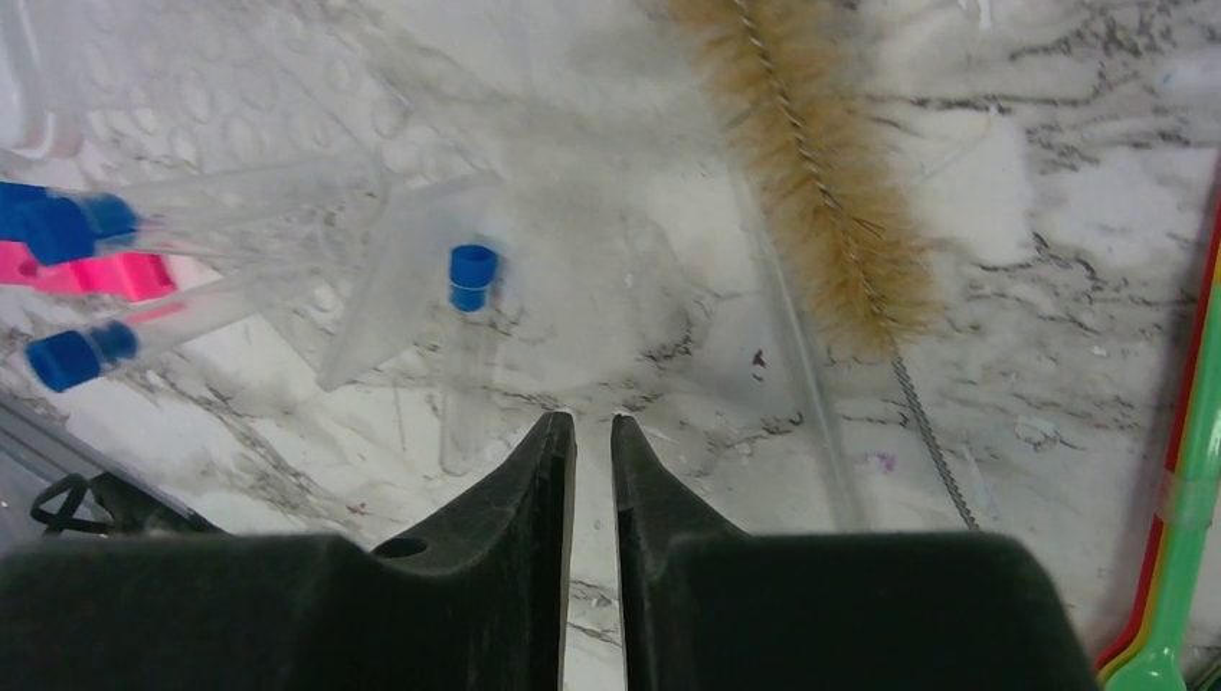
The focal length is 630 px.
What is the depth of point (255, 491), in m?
0.309
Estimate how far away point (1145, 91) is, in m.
0.105
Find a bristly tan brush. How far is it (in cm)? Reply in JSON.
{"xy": [815, 187], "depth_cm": 13.1}
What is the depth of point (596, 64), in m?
0.146
